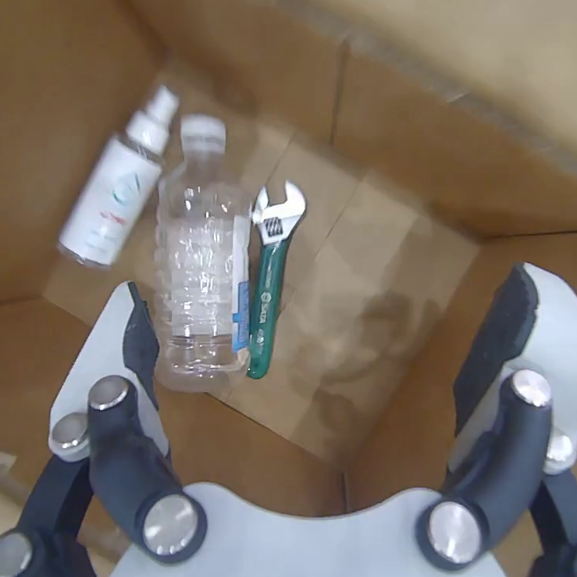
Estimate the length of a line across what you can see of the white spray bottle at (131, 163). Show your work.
Physical size ≈ 13.7 cm
Endpoints: (79, 262), (170, 91)
Apparent size = sqrt((170 - 79)^2 + (262 - 91)^2) = 194 px
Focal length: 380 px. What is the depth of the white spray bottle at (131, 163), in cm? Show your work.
Depth = focal length * physical size / apparent size = 380 * 13.7 / 194 = 26.8 cm
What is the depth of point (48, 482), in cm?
7.7
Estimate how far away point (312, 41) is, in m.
0.151
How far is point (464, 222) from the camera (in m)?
0.275
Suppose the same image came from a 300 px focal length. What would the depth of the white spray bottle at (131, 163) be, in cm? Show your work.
Depth = focal length * physical size / apparent size = 300 * 13.7 / 194 = 21.2 cm
